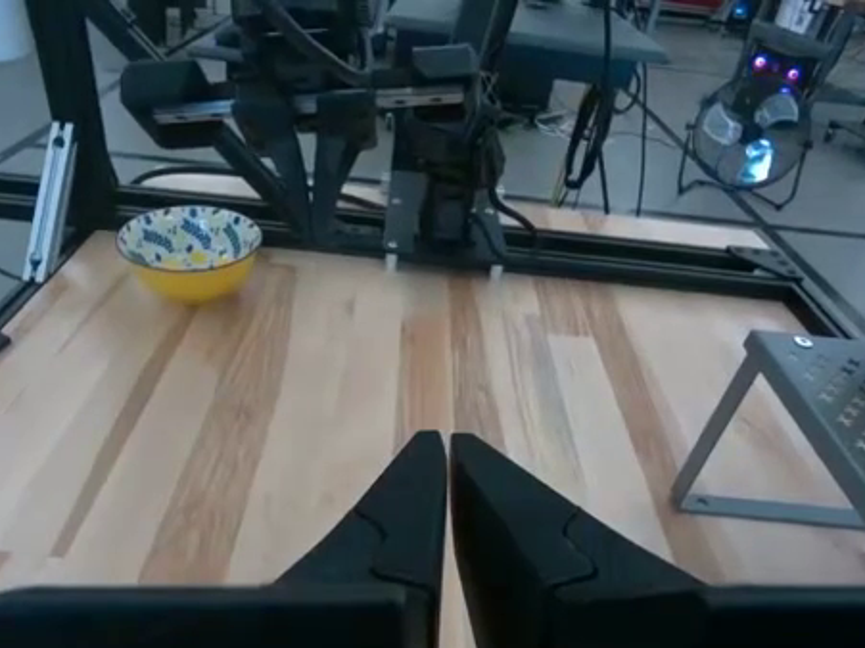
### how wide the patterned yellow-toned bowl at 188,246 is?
120 mm

